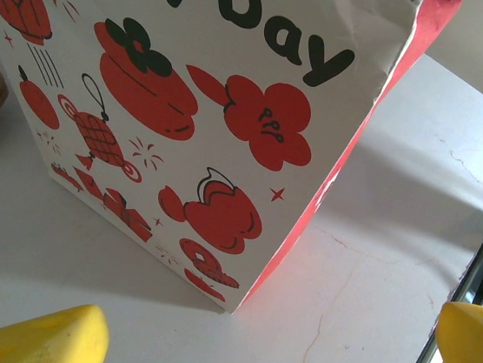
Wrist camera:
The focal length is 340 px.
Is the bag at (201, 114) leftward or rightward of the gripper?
Left.
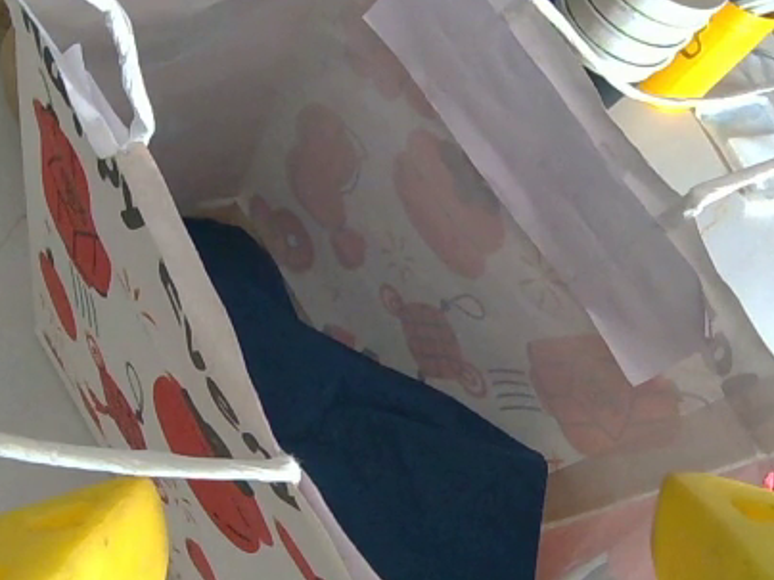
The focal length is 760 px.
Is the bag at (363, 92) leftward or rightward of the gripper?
Left.
